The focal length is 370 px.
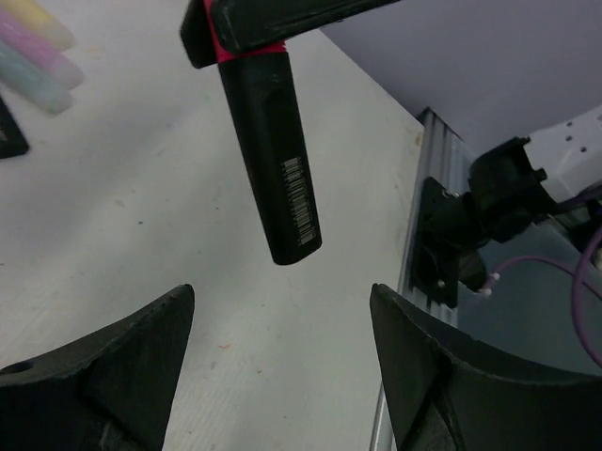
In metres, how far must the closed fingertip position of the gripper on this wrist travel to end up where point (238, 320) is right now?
0.15

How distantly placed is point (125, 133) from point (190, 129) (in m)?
0.06

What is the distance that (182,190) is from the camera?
303 millimetres

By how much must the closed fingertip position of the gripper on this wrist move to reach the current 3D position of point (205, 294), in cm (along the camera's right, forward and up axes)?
(-6.8, 12.6, -2.5)

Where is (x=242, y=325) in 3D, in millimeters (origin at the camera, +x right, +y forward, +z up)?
(-50, 280, -74)

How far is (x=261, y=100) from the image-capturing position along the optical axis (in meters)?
0.12

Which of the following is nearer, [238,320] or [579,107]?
[238,320]

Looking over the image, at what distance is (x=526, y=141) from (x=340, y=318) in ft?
0.87

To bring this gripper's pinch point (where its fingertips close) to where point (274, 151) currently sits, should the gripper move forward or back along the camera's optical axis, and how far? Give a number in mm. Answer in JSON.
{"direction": "back", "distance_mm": 26}

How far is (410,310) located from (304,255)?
4.6 cm

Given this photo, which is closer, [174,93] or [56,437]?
[56,437]

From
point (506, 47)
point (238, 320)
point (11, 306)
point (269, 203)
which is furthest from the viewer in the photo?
point (506, 47)

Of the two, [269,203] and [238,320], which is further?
[238,320]

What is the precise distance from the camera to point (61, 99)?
0.27 m

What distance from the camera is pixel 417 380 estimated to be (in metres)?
0.09

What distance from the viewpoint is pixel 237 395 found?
25.5 cm

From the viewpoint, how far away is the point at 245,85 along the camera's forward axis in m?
0.11

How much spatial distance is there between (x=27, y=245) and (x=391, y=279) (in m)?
0.33

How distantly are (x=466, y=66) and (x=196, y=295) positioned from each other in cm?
57.9

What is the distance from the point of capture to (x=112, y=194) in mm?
268

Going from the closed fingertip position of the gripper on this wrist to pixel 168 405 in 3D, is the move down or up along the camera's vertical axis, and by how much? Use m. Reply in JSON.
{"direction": "down", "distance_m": 0.034}

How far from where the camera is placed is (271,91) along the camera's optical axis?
4.63 inches

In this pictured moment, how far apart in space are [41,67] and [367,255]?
329 millimetres

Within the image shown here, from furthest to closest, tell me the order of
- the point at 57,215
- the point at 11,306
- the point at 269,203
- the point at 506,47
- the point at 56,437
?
1. the point at 506,47
2. the point at 57,215
3. the point at 11,306
4. the point at 269,203
5. the point at 56,437

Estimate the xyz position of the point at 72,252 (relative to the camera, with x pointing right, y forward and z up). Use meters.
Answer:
(-0.152, 0.235, -0.015)

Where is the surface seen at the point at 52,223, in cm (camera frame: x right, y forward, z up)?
(-16.6, 23.6, 0.3)

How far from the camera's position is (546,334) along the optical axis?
55.2 cm
